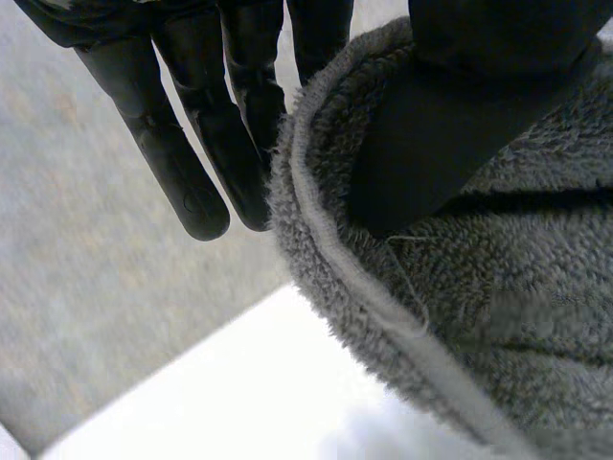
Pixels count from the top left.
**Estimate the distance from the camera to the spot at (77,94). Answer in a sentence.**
The spot at (77,94) lies at roughly 550 millimeters from the camera.

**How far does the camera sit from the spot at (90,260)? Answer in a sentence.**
Judging by eye, the spot at (90,260) is 565 millimeters from the camera.

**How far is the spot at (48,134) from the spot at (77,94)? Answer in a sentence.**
The spot at (48,134) and the spot at (77,94) are 72 millimeters apart.

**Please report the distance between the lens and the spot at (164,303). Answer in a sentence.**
From the viewpoint of this photo, the spot at (164,303) is 595 millimeters away.

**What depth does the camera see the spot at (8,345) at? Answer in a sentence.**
Seen from the camera, the spot at (8,345) lies at a depth of 544 millimeters.

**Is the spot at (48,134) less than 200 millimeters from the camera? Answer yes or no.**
No.

